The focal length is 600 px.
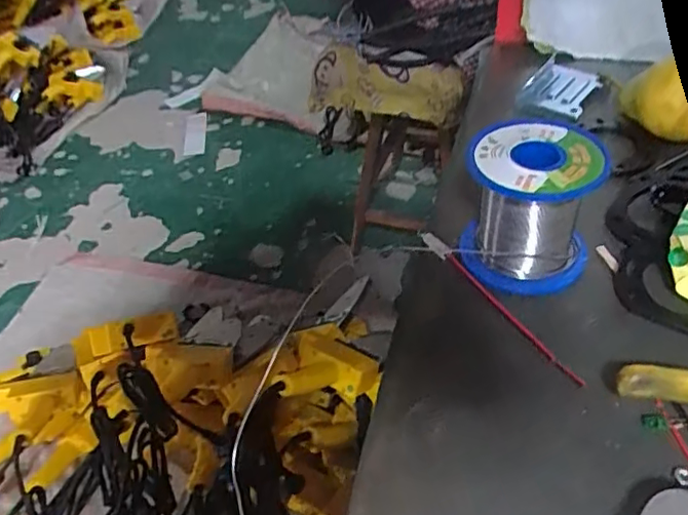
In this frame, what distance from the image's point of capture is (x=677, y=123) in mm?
369

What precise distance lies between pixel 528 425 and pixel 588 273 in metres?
0.099

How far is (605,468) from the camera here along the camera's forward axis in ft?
0.795

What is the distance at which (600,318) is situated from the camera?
298mm

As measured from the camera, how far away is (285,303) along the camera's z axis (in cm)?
136.7

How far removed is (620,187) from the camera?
36.2 centimetres

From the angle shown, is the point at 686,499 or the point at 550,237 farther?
the point at 550,237

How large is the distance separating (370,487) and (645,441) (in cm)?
11.5

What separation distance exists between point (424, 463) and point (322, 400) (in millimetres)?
774

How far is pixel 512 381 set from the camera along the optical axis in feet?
0.905

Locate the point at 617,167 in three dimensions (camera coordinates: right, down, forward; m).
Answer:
(0.170, -0.056, 0.376)

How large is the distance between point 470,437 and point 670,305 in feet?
0.404

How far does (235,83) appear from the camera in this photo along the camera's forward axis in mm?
2276

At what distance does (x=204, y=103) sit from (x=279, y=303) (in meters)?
1.051

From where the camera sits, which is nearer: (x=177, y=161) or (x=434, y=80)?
(x=434, y=80)

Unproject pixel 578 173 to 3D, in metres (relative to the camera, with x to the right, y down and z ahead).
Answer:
(0.110, -0.039, 0.283)

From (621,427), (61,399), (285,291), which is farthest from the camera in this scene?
(285,291)

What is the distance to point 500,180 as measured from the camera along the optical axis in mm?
283

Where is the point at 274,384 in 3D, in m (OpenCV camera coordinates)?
(-0.088, 0.162, 0.769)

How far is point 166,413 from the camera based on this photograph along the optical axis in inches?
29.00

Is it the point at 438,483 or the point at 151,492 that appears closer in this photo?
the point at 438,483

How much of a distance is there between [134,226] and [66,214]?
0.271 meters

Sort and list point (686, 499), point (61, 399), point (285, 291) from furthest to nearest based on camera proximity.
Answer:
1. point (285, 291)
2. point (61, 399)
3. point (686, 499)
